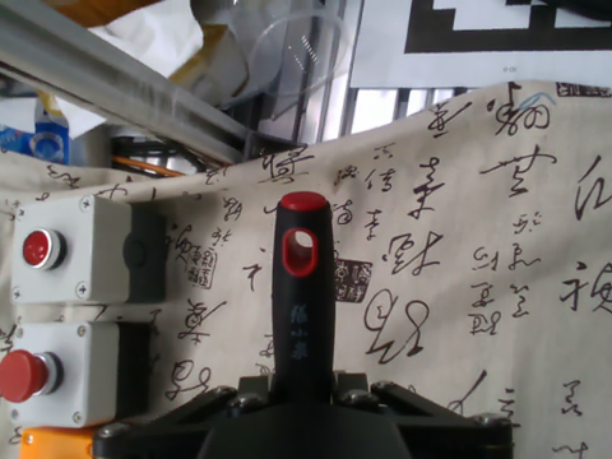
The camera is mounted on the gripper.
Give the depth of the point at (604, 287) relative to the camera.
13.5 in
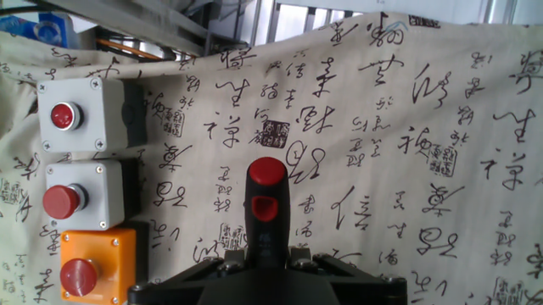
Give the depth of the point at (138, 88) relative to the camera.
17.7 in
